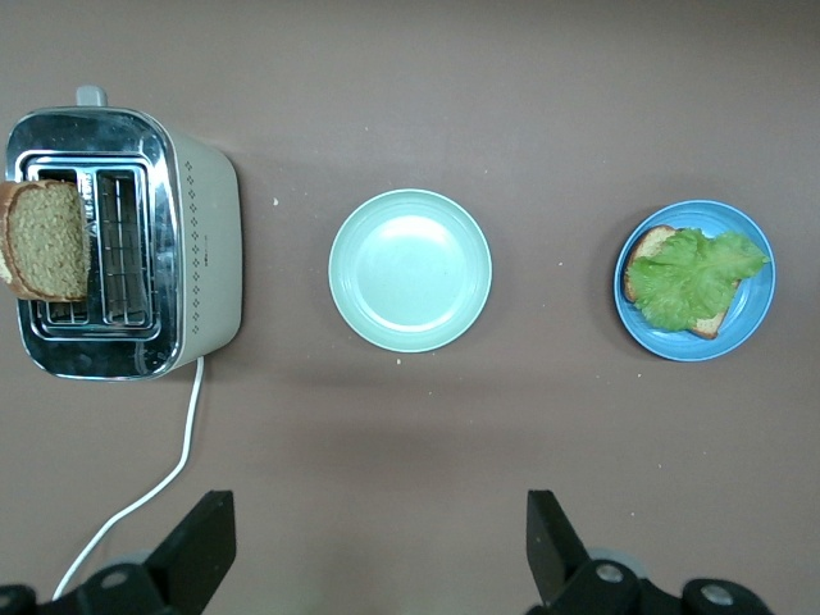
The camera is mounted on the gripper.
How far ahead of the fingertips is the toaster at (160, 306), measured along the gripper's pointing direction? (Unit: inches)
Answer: around 11.6in
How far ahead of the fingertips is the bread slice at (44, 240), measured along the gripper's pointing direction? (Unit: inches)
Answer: around 10.8in
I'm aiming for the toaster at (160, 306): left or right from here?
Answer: left
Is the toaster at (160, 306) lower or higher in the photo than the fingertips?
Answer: higher
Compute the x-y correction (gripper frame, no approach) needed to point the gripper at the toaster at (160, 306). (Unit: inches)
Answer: left 8.8in; up 1.7in
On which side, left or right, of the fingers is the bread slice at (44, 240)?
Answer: left
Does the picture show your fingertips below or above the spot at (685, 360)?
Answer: below
